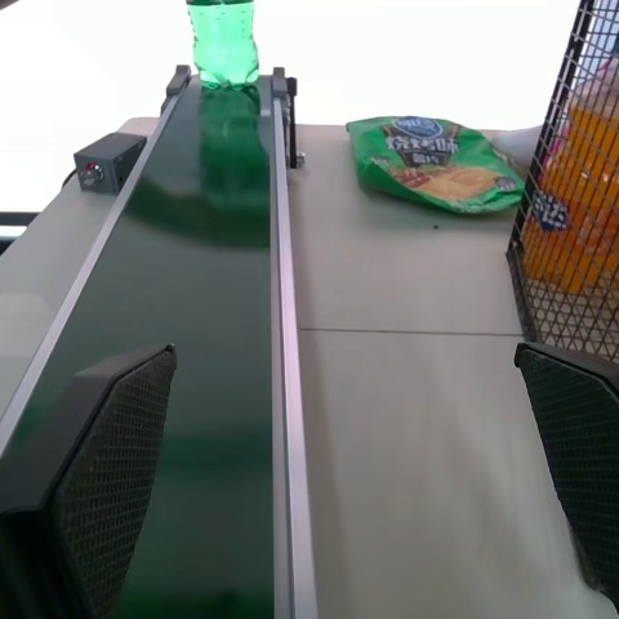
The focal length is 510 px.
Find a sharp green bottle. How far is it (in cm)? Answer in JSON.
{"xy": [227, 63], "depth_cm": 49.5}
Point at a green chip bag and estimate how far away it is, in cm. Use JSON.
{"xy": [442, 164], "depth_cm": 48.3}
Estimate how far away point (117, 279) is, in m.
0.221
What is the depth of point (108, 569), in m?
0.068
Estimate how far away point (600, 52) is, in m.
0.273
